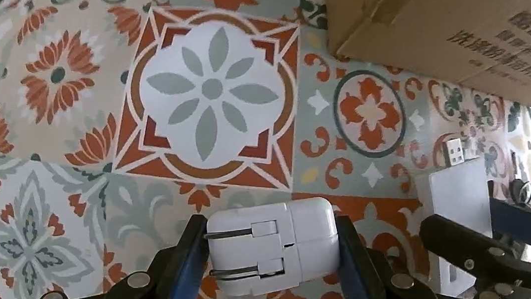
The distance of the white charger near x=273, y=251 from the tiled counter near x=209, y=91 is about 9.5 centimeters.
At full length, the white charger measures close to 4.4 centimeters.
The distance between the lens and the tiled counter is 15.9 centimeters.
